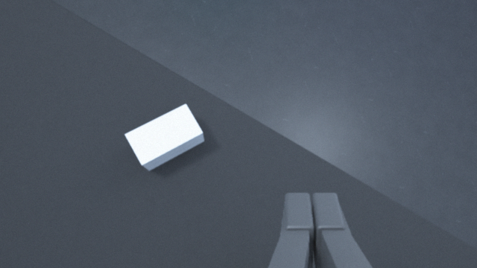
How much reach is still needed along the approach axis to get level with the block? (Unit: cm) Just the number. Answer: 20.2
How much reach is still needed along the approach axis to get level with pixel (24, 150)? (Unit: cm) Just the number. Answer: 20.8
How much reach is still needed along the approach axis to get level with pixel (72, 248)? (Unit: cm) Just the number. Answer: 16.0
